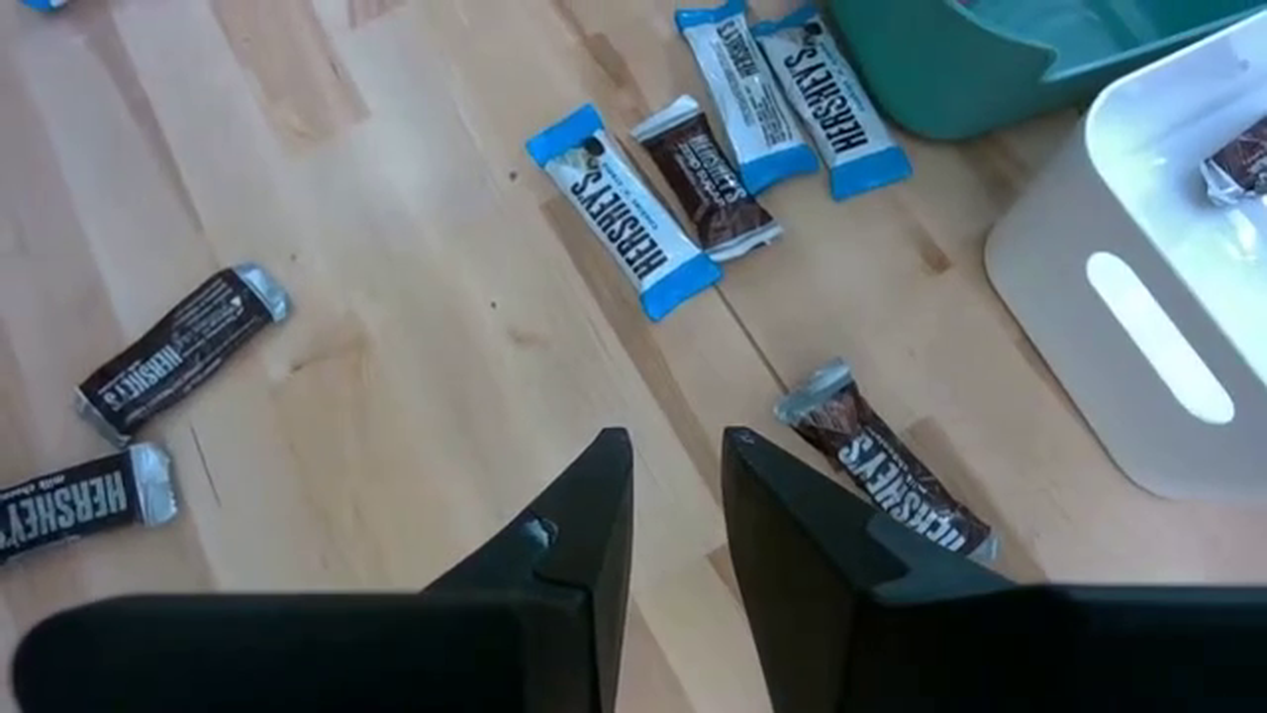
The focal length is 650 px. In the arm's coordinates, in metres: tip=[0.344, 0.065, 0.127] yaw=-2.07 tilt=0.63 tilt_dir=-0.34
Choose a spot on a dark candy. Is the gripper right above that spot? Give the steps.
Dark candy: at (1236, 161)
Spot straight below the gripper: (700, 500)
Error right in the image ≈ 0.206 m
Error up in the image ≈ 0.126 m
Image right, in the arm's axes = (cos(yaw), sin(yaw)) = (cos(-2.07), sin(-2.07)) = (-0.479, -0.878)
Image up, in the arm's axes = (-sin(yaw), cos(yaw)) = (0.878, -0.479)
Move = error right × image right + error up × image up = 0.206 × (-0.479, -0.878) + 0.126 × (0.878, -0.479) = (0.012, -0.241) m
Target = tip + move = (0.344, 0.065) + (0.012, -0.241) = (0.356, -0.176) m
Length of the move = √(0.012² + (-0.241)²) = 0.241 m
Lined up (within 0.02 m)? 0.241 ≥ 0.02, so no
